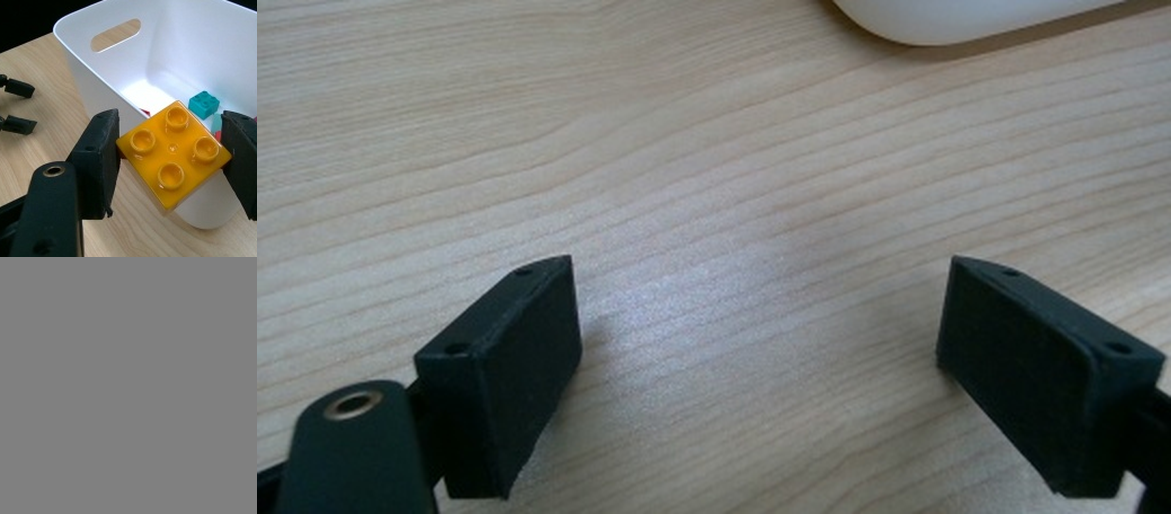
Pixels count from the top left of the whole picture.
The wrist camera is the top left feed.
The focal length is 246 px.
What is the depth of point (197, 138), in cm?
9.3
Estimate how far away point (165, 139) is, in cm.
9.7
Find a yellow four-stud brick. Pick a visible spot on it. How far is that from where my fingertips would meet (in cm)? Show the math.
Where the fingertips would meet: at (169, 136), depth ≈ 11.2 cm
Yellow four-stud brick: at (171, 151), depth ≈ 9.5 cm
Ahead = object depth - fingertip depth = 9.5 - 11.2 = -1.7 cm
Right of the fingertips ≈ -0.1 cm
Down from the fingertips ≈ 0.5 cm
Straight-line distance = √(ahead² + right² + down²) = √((-1.7)² + (-0.1)² + 0.5²) = 1.8 cm
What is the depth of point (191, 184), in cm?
8.9
